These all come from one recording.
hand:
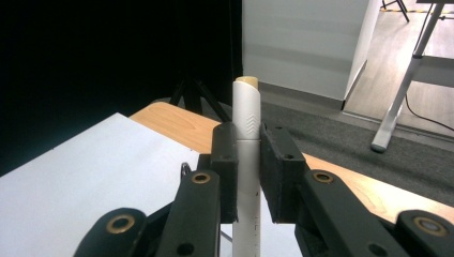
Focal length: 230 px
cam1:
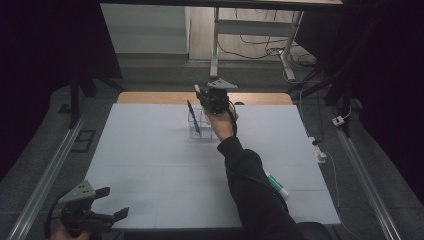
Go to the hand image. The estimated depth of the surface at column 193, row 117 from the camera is 47 centimeters.
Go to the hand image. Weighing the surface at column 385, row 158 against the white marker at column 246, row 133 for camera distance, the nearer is the white marker at column 246, row 133.
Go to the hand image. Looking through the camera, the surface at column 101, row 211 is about 28 centimeters away.
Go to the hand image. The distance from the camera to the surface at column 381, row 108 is 153 centimeters.
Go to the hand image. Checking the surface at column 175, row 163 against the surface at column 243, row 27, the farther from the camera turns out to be the surface at column 243, row 27.
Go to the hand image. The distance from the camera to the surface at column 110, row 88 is 100 centimeters.
